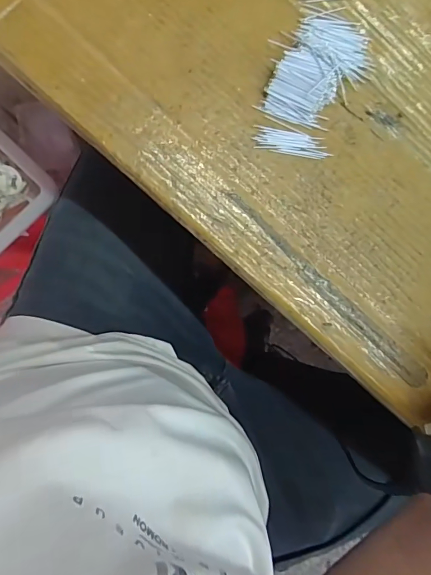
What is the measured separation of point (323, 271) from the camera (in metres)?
0.307

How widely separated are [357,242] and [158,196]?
15.4 cm

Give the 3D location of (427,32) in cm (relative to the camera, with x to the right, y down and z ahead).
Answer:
(17.3, -20.9, 30.8)

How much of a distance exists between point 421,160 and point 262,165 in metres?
0.131

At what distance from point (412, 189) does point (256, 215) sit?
12.8 cm

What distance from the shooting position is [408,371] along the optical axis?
0.321 meters

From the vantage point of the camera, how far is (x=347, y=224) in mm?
307

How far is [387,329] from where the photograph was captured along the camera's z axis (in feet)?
1.028

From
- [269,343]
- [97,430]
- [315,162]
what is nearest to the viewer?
[97,430]

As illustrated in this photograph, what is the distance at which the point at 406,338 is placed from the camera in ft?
1.041

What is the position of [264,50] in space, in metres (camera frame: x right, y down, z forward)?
(0.037, -0.180, 0.291)

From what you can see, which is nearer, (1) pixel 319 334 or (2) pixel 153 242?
(1) pixel 319 334

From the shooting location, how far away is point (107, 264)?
460 millimetres

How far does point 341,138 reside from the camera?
11.97 inches

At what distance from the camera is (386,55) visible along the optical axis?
0.303m

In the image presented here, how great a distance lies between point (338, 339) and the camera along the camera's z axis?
12.27 inches

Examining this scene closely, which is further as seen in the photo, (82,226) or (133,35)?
(82,226)

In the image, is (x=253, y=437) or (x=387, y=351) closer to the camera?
(x=387, y=351)

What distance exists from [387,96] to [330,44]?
0.202ft

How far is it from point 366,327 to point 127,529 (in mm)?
206

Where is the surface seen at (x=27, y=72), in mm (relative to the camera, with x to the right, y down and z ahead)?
(-130, -151, 276)

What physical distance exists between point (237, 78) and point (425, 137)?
0.514 feet

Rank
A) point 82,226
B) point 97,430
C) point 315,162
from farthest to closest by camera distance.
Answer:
point 82,226 → point 315,162 → point 97,430
